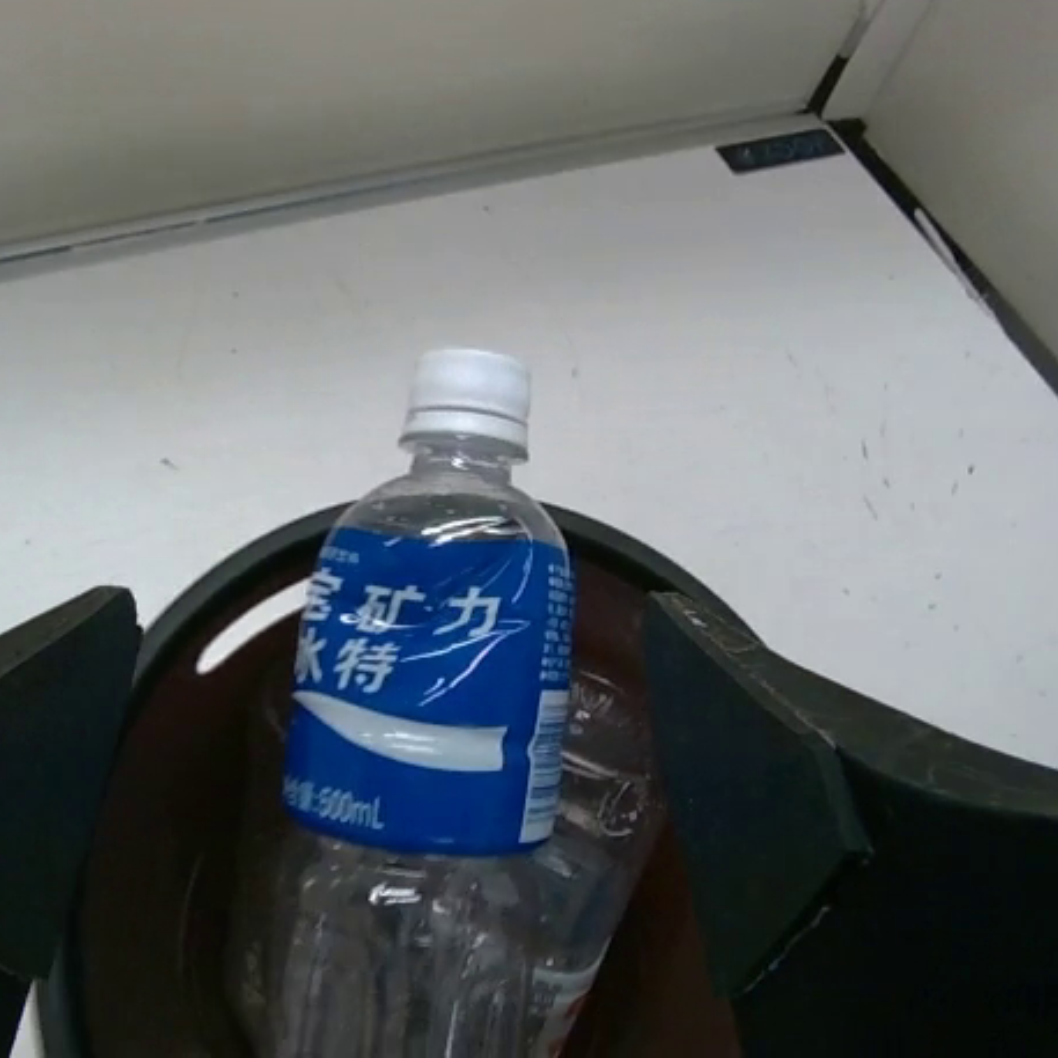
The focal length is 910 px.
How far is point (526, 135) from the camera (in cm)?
70.6
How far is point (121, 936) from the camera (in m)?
0.213
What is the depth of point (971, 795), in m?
0.068
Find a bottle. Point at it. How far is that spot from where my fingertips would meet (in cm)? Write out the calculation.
Where the fingertips would meet: pixel (382, 613), depth ≈ 14.9 cm
Bottle: pixel (436, 623), depth ≈ 19.5 cm
Ahead = object depth - fingertip depth = 19.5 - 14.9 = 4.6 cm
Right of the fingertips ≈ 1.0 cm
Down from the fingertips ≈ 0.7 cm
Total distance = √(ahead² + right² + down²) = √(4.6² + 1.0² + 0.7²) = 4.8 cm
